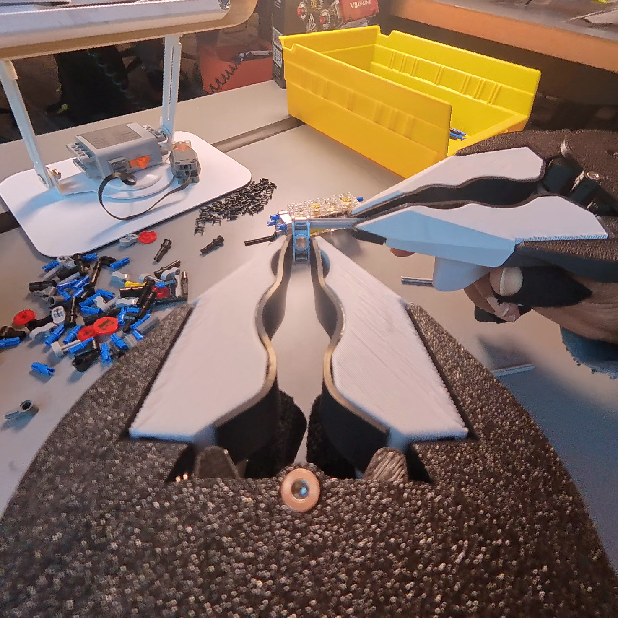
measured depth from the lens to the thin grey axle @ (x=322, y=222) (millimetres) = 151
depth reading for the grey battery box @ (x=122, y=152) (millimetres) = 330
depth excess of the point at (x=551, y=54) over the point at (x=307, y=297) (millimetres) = 169
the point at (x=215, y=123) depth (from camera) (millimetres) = 475
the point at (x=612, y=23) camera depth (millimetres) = 461
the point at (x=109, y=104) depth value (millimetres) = 1523
